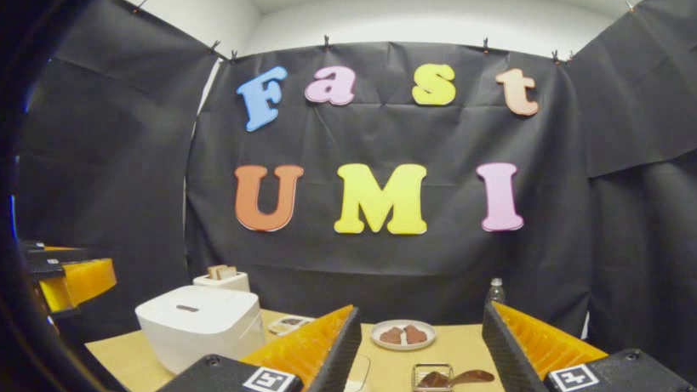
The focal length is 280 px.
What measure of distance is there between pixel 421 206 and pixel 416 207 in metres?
0.020

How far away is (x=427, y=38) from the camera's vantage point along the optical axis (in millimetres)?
1152

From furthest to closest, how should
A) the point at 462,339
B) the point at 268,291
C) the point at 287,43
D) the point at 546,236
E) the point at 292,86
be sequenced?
the point at 287,43 → the point at 292,86 → the point at 268,291 → the point at 546,236 → the point at 462,339

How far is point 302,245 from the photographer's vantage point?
41.63 inches

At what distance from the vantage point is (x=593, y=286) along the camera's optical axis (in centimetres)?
69.4

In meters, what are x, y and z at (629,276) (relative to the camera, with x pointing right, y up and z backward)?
(0.939, -0.327, -0.509)

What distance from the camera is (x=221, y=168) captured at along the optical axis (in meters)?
1.088

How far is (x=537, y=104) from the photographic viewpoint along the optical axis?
3.054ft

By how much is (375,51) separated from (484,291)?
131.9 cm

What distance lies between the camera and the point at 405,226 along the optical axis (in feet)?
3.301

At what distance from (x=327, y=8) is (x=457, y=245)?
2105 mm

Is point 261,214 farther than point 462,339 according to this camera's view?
Yes

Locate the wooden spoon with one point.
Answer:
[457, 378]

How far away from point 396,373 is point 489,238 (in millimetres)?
659

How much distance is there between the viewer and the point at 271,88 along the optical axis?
3.901 feet

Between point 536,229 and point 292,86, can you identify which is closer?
point 536,229

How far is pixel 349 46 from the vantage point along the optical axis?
1197mm

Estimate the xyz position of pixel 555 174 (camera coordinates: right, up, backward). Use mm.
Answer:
(818, 106, -858)
